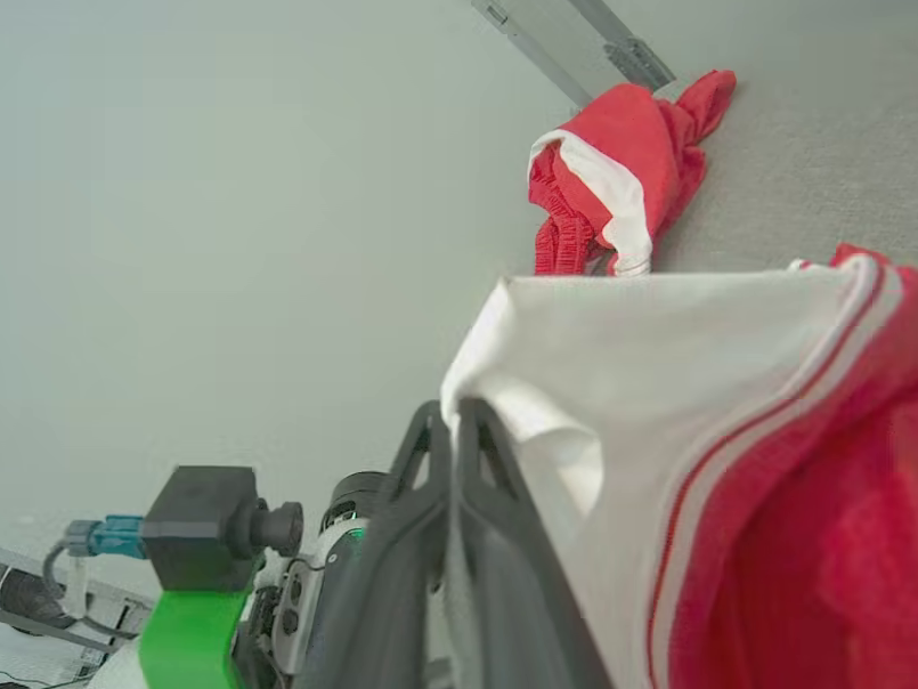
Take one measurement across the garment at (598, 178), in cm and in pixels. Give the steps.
True size ≈ 14.2 cm
Opposite edges: (529, 184), (705, 170)
Size in pixels = √((705 - 529)² + (184 - 170)²) = 177 px
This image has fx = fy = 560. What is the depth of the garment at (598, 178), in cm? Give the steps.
Distance = focal length · true size / size in pixels = 560 · 14.2 / 177 = 44.9 cm
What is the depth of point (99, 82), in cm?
53.2
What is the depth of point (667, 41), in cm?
89.1
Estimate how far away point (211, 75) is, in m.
0.557
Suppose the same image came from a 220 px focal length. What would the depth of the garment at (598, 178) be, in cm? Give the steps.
Distance = focal length · true size / size in pixels = 220 · 14.2 / 177 = 17.6 cm
